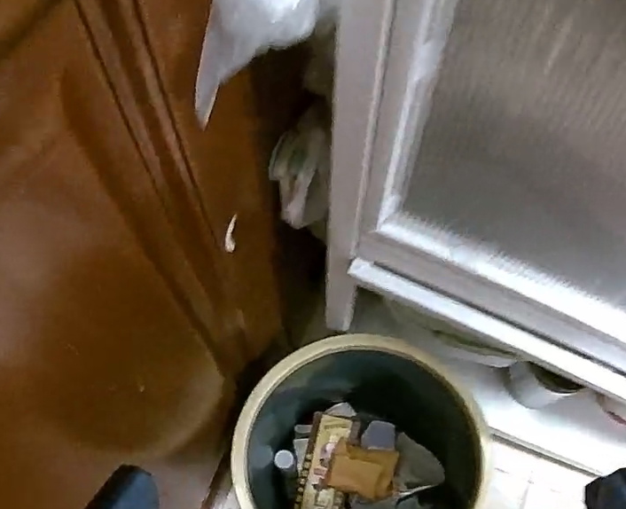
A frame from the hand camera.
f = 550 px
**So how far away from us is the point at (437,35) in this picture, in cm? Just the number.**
19.3

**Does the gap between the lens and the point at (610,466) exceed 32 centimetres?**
Yes.

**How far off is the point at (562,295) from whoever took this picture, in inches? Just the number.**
11.7

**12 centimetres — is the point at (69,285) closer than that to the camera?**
No.

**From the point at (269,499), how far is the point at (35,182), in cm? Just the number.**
46.6

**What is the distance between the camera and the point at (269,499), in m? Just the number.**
0.523

